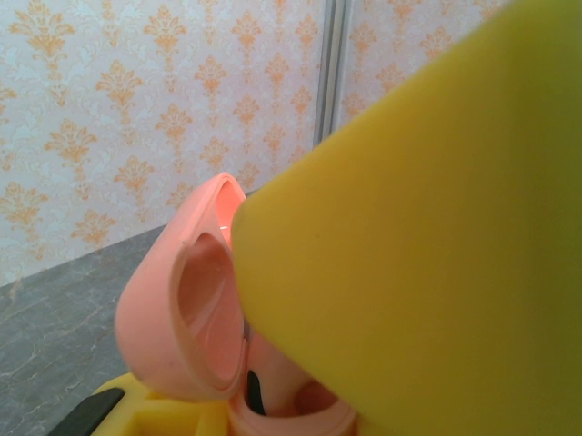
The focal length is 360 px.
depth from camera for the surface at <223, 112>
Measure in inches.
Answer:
23.2
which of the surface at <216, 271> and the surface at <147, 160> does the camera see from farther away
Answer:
surface at <147, 160>
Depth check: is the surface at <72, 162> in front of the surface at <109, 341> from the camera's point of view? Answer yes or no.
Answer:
no
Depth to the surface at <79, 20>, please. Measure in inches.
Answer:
15.7
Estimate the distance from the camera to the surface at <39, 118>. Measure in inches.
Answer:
16.0
